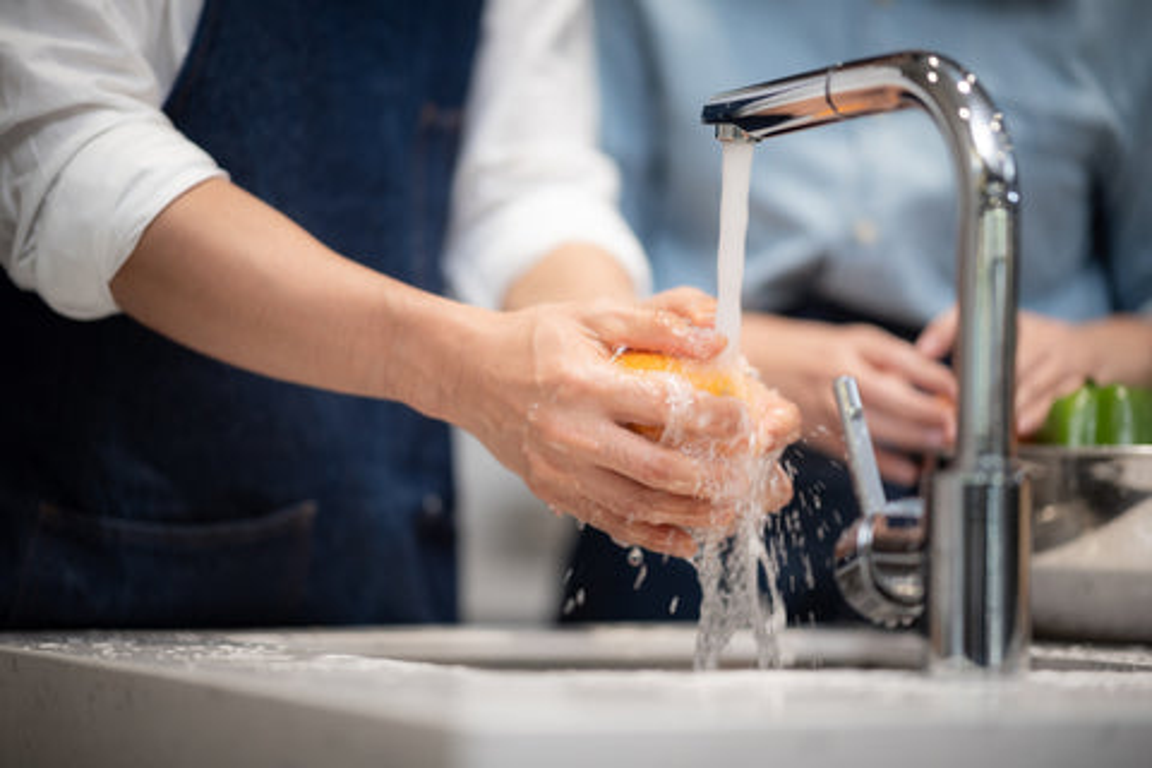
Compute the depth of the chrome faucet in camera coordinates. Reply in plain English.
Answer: Looks like 103 cm.
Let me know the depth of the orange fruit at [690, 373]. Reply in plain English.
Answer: 115 cm, roughly.
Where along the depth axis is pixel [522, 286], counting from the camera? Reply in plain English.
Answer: That's 153 cm.
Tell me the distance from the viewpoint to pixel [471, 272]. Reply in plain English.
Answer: 160 cm, roughly.
